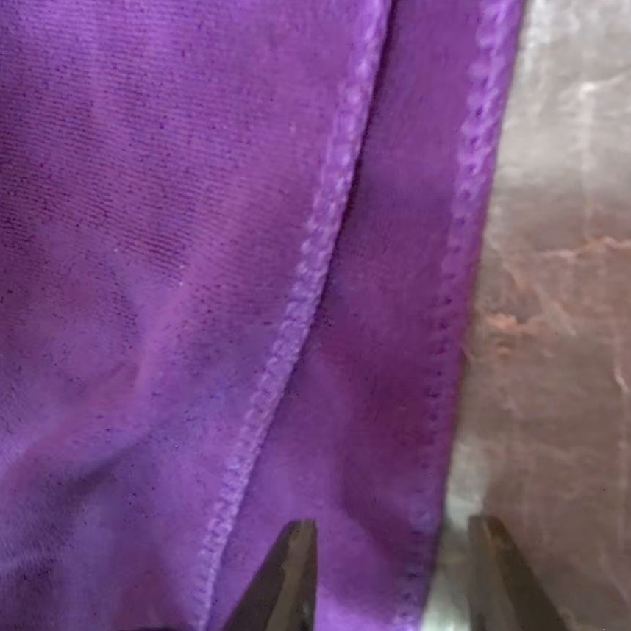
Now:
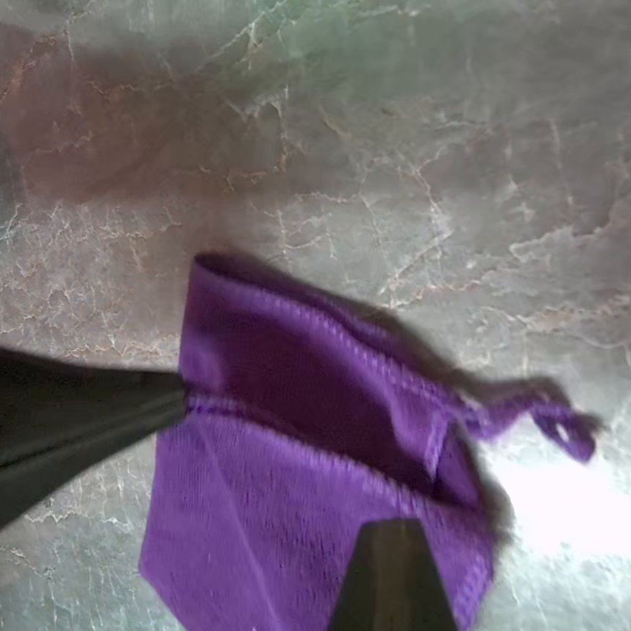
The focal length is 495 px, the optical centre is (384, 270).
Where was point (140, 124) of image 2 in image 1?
out of view
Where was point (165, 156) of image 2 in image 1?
out of view
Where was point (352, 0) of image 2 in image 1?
out of view
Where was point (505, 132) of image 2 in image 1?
out of view
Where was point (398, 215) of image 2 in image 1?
out of view
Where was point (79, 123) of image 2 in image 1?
out of view
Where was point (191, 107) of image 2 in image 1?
out of view
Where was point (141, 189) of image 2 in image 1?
out of view
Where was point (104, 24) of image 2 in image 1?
out of view
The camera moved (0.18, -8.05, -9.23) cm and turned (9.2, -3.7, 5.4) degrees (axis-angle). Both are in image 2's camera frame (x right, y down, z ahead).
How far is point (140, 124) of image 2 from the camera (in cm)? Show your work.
Match in image 1: out of view, so can't triangulate
Depth ≈ 25.4 cm
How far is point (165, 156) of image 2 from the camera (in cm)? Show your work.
Match in image 1: out of view, so can't triangulate
Depth ≈ 24.5 cm
